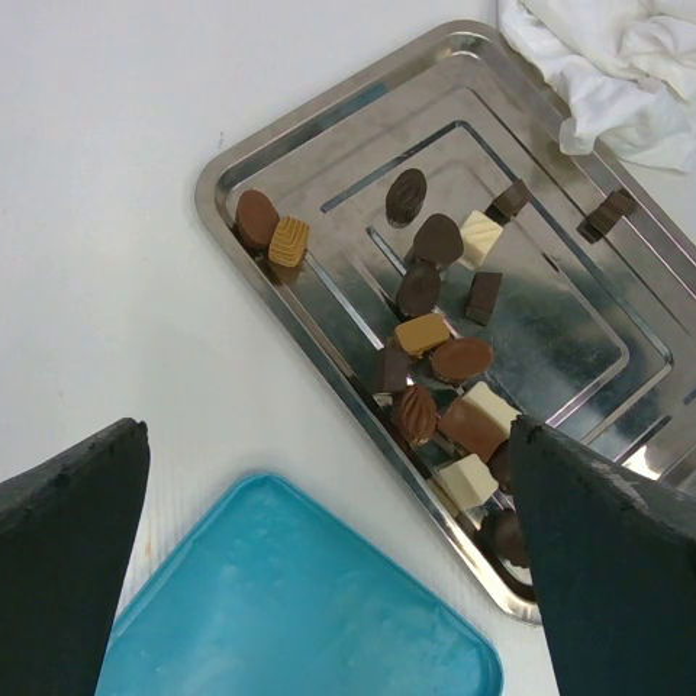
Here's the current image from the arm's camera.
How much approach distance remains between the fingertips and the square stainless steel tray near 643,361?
0.169 meters
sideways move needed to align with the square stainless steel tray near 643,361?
Right: 0.203 meters
